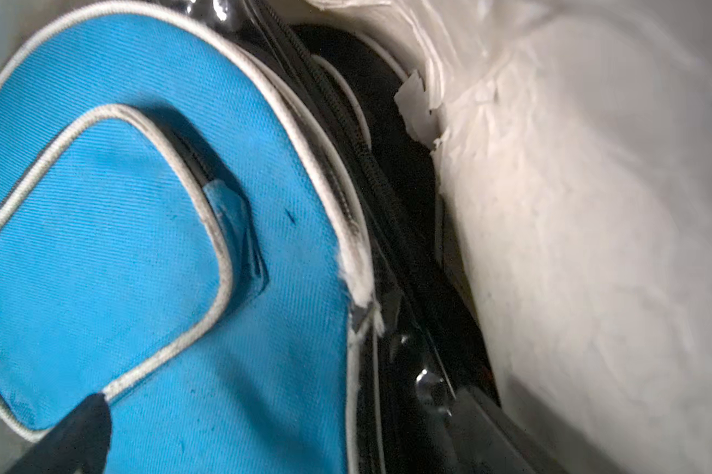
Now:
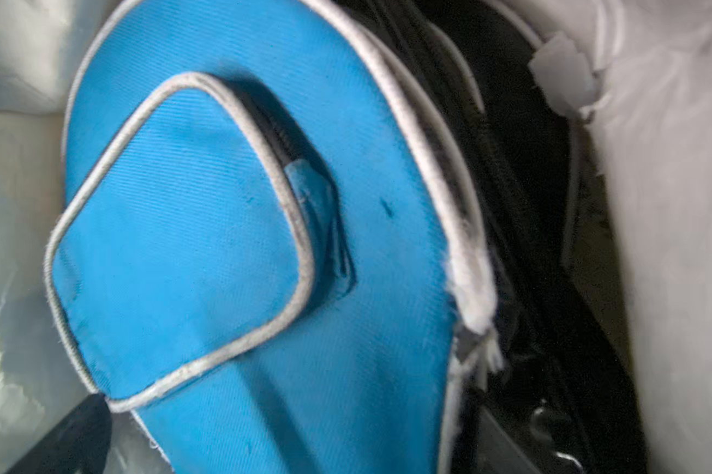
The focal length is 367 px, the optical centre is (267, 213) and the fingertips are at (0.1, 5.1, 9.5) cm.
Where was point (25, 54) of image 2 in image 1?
out of view
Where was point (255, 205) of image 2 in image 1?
[178, 222]
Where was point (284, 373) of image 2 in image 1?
[211, 370]
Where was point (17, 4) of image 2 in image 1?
out of view
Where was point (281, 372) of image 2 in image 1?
[209, 370]
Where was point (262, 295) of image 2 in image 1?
[188, 302]
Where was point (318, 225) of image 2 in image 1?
[235, 235]
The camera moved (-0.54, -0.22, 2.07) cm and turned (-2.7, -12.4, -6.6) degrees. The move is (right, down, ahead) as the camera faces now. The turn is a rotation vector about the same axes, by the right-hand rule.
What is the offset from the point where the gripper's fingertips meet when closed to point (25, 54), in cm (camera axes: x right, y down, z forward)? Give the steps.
Same point in image 1: out of view, so can't triangulate
Depth by eye ≈ 15.1 cm
Right of the camera ≈ -10.0 cm
Down from the camera ≈ -6.1 cm
From the fingertips = (right, down, depth) - fingertips = (-10.0, -6.1, 15.1) - (0.1, 5.1, 9.5) = (-10.1, -11.2, 5.6) cm
Between the fingers? no
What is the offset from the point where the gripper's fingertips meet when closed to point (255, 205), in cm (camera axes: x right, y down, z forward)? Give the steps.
Same point in image 1: (178, 222)
Lens distortion: small
Without the rotation = (178, 222) rotated by (2.7, 12.4, 6.6) degrees = (259, 199)
Shift in y = 199 - 205 = -6 px, too small to triangulate
Depth by eye ≈ 10.5 cm
Right of the camera = (x - centre x) * depth / focal length = (255 - 267) * 10.5 / 367 = -0.3 cm
Down from the camera = (y - centre y) * depth / focal length = (205 - 213) * 10.5 / 367 = -0.2 cm
From the fingertips = (right, down, depth) - fingertips = (-0.3, -0.2, 10.5) - (0.1, 5.1, 9.5) = (-0.4, -5.3, 1.0) cm
Between the fingers? no
